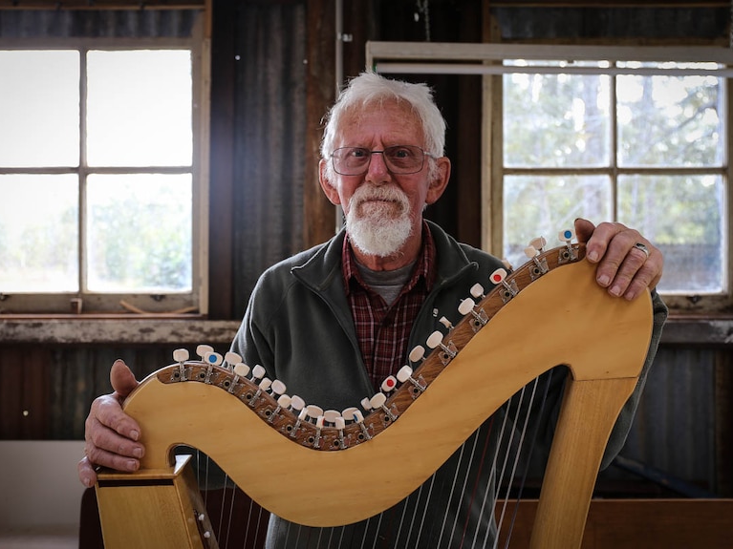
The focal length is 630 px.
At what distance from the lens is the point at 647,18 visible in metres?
3.55

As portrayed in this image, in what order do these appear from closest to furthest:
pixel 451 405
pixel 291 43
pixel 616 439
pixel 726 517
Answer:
pixel 451 405 < pixel 616 439 < pixel 726 517 < pixel 291 43

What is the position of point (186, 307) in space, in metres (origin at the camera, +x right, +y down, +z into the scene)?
(-1.02, 0.19, 3.57)

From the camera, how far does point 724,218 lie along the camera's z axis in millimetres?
3612

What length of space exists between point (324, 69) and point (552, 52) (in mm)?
1178

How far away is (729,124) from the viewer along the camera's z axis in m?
3.58

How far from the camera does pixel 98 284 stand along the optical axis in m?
3.62

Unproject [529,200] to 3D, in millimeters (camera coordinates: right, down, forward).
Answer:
(921, -420, 3595)

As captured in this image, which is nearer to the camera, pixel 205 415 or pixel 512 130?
pixel 205 415

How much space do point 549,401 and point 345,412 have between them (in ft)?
1.87

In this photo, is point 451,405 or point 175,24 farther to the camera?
point 175,24

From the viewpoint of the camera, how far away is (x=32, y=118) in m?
3.61

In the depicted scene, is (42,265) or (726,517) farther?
(42,265)

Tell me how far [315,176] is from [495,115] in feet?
3.48

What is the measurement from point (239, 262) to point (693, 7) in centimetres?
289

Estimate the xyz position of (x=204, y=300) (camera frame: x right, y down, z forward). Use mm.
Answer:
(-896, 142, 3483)

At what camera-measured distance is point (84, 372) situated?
3.52m

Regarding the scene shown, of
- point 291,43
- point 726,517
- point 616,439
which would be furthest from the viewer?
point 291,43

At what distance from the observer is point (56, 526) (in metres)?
3.43

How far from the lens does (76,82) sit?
359cm

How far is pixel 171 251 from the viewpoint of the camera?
3.62 metres

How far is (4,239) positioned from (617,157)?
353 cm

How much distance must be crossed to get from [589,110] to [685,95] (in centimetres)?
55
